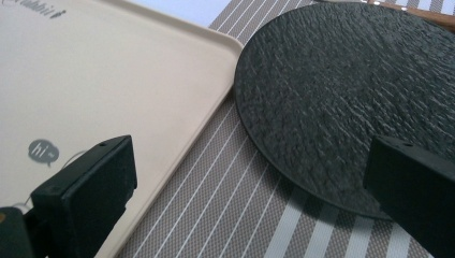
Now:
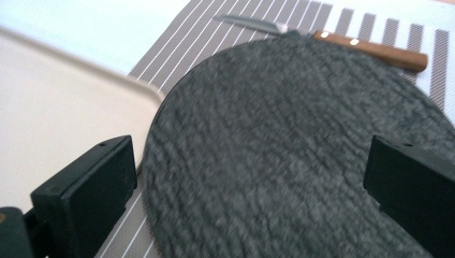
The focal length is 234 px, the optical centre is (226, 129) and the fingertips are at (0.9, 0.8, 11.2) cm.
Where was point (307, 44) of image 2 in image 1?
[364, 7]
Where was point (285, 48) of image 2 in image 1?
[344, 10]
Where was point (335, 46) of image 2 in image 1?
[388, 10]
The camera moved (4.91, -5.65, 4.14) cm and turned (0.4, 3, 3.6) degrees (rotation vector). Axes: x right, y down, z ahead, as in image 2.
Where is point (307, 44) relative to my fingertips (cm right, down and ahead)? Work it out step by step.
Same point in image 1: (364, 7)
Lens distortion: small
Corrected for the turn = (364, 7) rotated by (-0.4, -3, -3.6) degrees = (340, 5)
Shift in y = 5 - 44 = -39 px
Pixels from centre = 5 - 129 = -124 px
Depth = (focal length * move down - pixels from centre * move ahead) / shift = (234 * (-5.65) - (-124) * 4.14) / (-39) = (-1322.1 - (-513.36)) / (-39) = -808.74 / (-39) = 20.7 cm
Right of the camera = (x - centre x) * depth / focal length = (307 - 226) * 20.7 / 234 = 7.2 cm
Down from the camera = (y - centre y) * depth / focal length = (44 - 129) * 20.7 / 234 = -7.5 cm
From the fingertips = (right, down, depth) - fingertips = (7.2, -7.5, 20.7) - (0.9, 0.8, 11.2) = (6.3, -8.3, 9.5) cm
Between the fingers? no
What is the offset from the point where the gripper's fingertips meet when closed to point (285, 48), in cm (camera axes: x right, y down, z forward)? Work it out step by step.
Same point in image 1: (344, 10)
Lens distortion: small
Corrected for the turn = (344, 10) rotated by (-0.4, -3, -3.6) degrees = (321, 8)
Shift in y = 8 - 48 = -40 px
Pixels from centre = 8 - 129 = -121 px
Depth = (focal length * move down - pixels from centre * move ahead) / shift = (234 * (-5.65) - (-121) * 4.14) / (-40) = (-1322.1 - (-500.94)) / (-40) = -821.16 / (-40) = 20.5 cm
Right of the camera = (x - centre x) * depth / focal length = (285 - 226) * 20.5 / 234 = 5.2 cm
Down from the camera = (y - centre y) * depth / focal length = (48 - 129) * 20.5 / 234 = -7.1 cm
From the fingertips = (right, down, depth) - fingertips = (5.2, -7.1, 20.5) - (0.9, 0.8, 11.2) = (4.3, -7.9, 9.3) cm
Between the fingers? no
